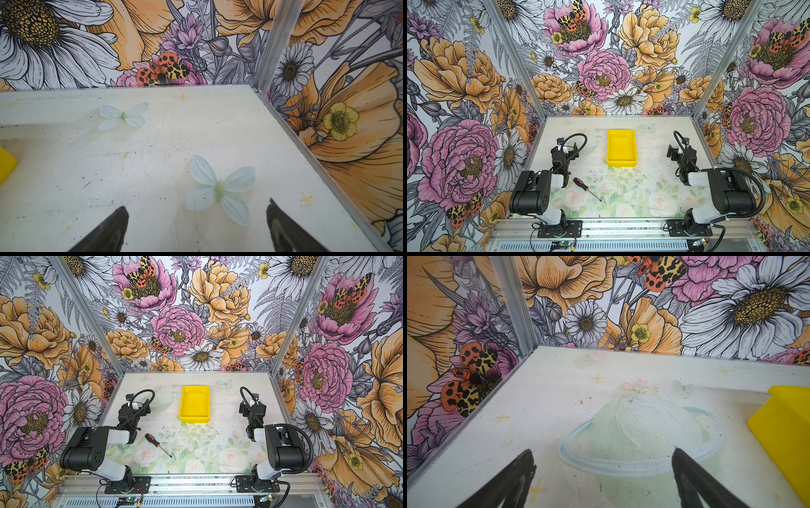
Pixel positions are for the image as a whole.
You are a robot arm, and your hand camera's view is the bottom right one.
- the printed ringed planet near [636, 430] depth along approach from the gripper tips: 0.113 m.
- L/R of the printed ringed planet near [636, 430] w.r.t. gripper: Right.
